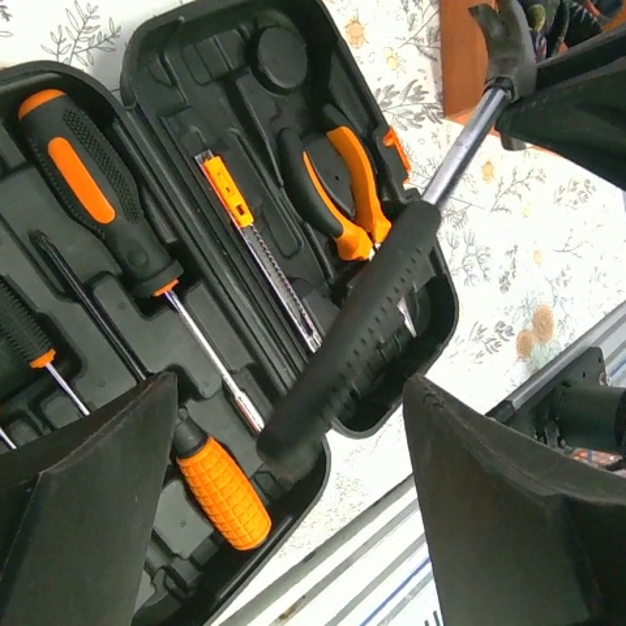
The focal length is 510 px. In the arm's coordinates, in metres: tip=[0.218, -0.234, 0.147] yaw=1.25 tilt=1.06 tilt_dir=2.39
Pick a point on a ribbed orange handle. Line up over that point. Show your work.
Ribbed orange handle: pixel (223, 489)
Going straight down, the gripper lands at: (288, 382)
Gap right in the image ≈ 0.035 m (measured parallel to the ground, though from here the point appears left of the landing spot)
Gap up in the image ≈ -0.061 m
Image right, in the arm's axes = (cos(yaw), sin(yaw)) = (cos(1.25), sin(1.25)) = (0.315, 0.949)
Image up, in the arm's axes = (-sin(yaw), cos(yaw)) = (-0.949, 0.315)
Move = gap right × image right + gap up × image up = 0.035 × (0.315, 0.949) + (-0.061) × (-0.949, 0.315) = (0.069, 0.014) m
Goal = tip + move = (0.218, -0.234) + (0.069, 0.014) = (0.287, -0.220) m
Distance to move = √(0.069² + 0.014²) = 0.070 m
Lined up before moving (within 0.02 m)? 0.070 ≥ 0.02, so no
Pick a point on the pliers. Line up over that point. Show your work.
Pliers: pixel (359, 235)
Going straight down, the gripper lands at: (288, 382)
Gap right in the image ≈ 0.130 m
Gap up in the image ≈ 0.078 m
Image right, in the arm's axes = (cos(yaw), sin(yaw)) = (cos(1.25), sin(1.25)) = (0.315, 0.949)
Image up, in the arm's axes = (-sin(yaw), cos(yaw)) = (-0.949, 0.315)
Move = gap right × image right + gap up × image up = 0.130 × (0.315, 0.949) + 0.078 × (-0.949, 0.315) = (-0.033, 0.148) m
Goal = tip + move = (0.218, -0.234) + (-0.033, 0.148) = (0.185, -0.086) m
Distance to move = √((-0.033)² + 0.148²) = 0.152 m
Lined up before moving (within 0.02 m)? 0.152 ≥ 0.02, so no
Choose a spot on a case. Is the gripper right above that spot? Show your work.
Case: pixel (221, 74)
Going straight down, the gripper lands at: (288, 382)
Gap right in the image ≈ 0.044 m (measured parallel to the ground, though from here the point appears left of the landing spot)
Gap up in the image ≈ 0.162 m
Image right, in the arm's axes = (cos(yaw), sin(yaw)) = (cos(1.25), sin(1.25)) = (0.315, 0.949)
Image up, in the arm's axes = (-sin(yaw), cos(yaw)) = (-0.949, 0.315)
Move = gap right × image right + gap up × image up = 0.044 × (0.315, 0.949) + 0.162 × (-0.949, 0.315) = (-0.140, 0.093) m
Goal = tip + move = (0.218, -0.234) + (-0.140, 0.093) = (0.078, -0.141) m
Distance to move = √((-0.140)² + 0.093²) = 0.168 m
Lined up (within 0.02 m)? 0.168 ≥ 0.02, so no
